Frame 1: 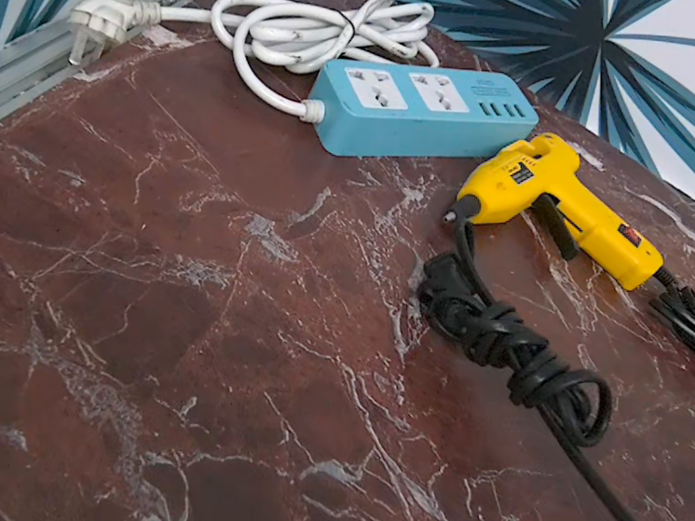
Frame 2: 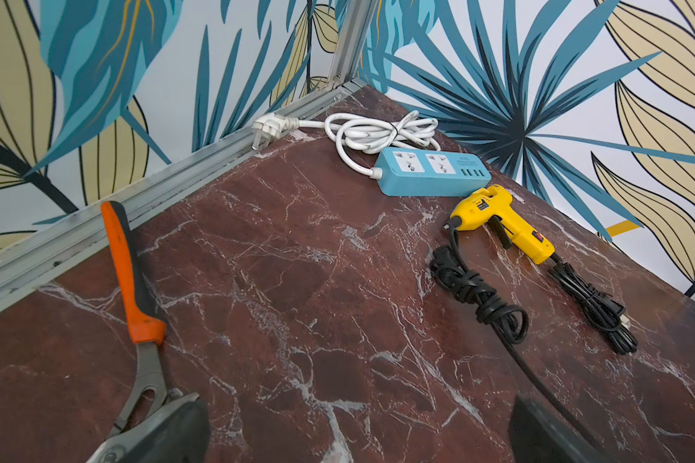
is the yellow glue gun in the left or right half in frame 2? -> right
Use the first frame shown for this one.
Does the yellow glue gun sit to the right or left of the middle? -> right
